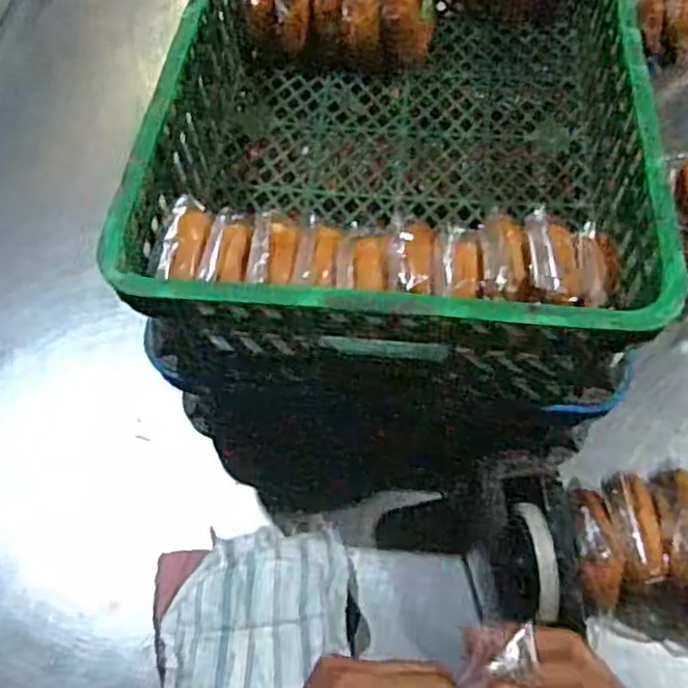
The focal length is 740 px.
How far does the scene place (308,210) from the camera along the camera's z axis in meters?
0.703

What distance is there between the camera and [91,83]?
108.9cm

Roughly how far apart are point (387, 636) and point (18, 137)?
84.2 cm

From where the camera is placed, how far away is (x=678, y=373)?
75.8cm

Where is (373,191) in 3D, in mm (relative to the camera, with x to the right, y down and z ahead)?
(29, -153, 720)

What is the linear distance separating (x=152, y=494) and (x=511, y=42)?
611mm

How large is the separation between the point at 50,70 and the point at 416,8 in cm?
59.2

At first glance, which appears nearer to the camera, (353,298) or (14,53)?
(353,298)

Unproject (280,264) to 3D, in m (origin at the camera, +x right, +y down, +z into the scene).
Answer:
(-0.049, -0.064, 0.573)

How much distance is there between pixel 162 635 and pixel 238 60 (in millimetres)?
557

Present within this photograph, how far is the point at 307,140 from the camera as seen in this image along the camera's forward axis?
0.747m

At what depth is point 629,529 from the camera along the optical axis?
0.595m

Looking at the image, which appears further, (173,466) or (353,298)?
(173,466)

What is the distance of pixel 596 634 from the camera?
649 millimetres

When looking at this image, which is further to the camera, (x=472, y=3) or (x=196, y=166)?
(x=472, y=3)

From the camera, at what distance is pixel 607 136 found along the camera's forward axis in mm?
648

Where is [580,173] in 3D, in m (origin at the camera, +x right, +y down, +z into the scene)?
(0.230, -0.166, 0.694)

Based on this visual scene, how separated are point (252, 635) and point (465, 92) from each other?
0.568 meters

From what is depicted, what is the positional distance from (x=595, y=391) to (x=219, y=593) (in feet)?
1.187

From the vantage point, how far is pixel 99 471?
28.28 inches

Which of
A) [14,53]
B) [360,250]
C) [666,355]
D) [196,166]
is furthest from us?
[14,53]

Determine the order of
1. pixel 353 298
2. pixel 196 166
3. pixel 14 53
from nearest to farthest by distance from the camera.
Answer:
1. pixel 353 298
2. pixel 196 166
3. pixel 14 53

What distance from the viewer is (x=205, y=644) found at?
0.634m
